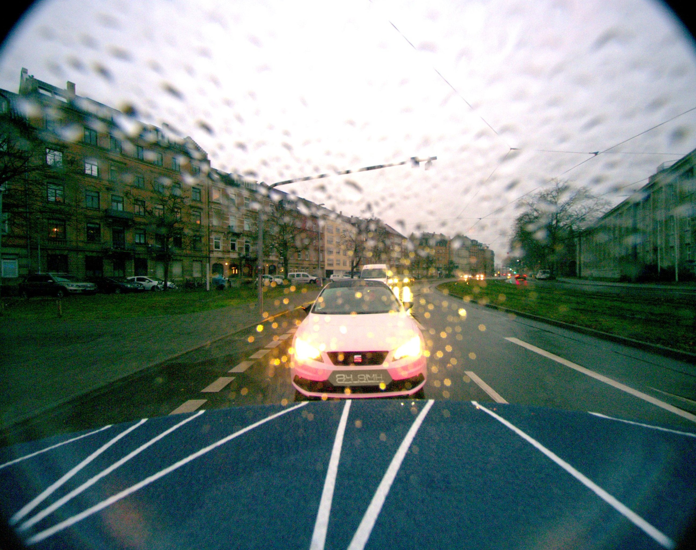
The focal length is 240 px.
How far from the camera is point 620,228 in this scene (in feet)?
137

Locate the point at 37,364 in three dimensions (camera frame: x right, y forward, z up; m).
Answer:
(-5.90, 4.62, -1.63)

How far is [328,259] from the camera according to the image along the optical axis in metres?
59.5

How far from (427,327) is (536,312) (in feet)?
14.9

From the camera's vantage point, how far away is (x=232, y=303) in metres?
14.2

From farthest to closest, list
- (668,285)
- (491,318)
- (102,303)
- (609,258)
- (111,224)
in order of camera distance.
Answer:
1. (609,258)
2. (111,224)
3. (668,285)
4. (102,303)
5. (491,318)

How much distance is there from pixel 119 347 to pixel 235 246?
43.2m

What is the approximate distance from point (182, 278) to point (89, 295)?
1736 centimetres

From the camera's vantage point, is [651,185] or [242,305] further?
[651,185]

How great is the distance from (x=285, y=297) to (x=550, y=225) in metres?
48.6

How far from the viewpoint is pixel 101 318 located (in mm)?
9173

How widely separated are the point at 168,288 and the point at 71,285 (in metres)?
5.18

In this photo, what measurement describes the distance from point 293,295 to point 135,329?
12.4 m

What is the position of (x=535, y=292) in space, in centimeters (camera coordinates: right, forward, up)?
(1340, 1763, -106)

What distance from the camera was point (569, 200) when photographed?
128ft

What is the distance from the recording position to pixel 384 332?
10.8 feet

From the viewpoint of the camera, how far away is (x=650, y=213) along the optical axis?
31.4 metres

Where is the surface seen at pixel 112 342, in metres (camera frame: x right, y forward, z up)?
(-5.95, 6.12, -1.61)

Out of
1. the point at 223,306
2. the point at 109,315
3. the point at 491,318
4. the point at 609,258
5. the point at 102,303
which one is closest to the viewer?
the point at 491,318

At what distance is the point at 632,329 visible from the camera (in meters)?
6.29

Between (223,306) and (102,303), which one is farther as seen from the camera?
(102,303)

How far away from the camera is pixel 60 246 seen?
2428 cm

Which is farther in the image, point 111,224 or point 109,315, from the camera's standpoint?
point 111,224
